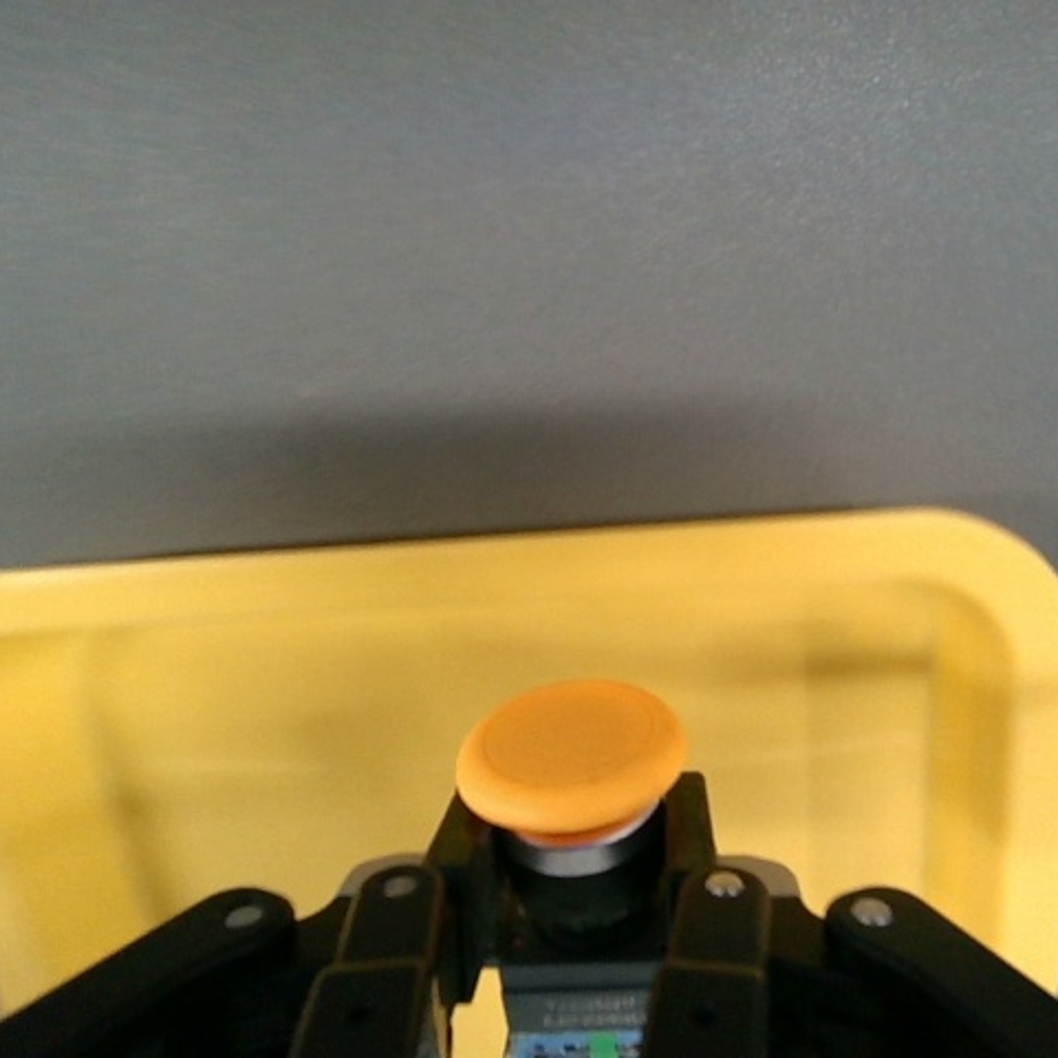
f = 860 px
Prompt: Between the yellow cap at 567,761 and the yellow tray at 146,737, which is at greater depth?
Response: The yellow tray.

Prompt: Set the gripper width for the yellow cap at 567,761: how wide is it? Measure in meters. Round it.
Response: 0.04m.

